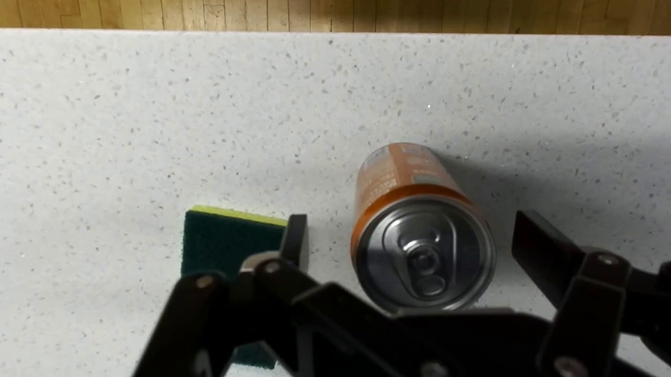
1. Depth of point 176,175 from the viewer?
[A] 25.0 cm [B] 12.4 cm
A
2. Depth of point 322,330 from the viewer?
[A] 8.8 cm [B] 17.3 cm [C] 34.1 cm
A
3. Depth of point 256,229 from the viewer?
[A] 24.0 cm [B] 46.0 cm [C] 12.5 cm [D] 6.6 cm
A
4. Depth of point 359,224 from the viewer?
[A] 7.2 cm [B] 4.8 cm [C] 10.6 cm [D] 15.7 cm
D
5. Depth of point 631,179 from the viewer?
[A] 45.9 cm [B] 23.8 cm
B
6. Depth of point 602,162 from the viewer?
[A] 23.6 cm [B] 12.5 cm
A
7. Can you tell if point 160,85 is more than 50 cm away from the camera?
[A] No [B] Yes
A
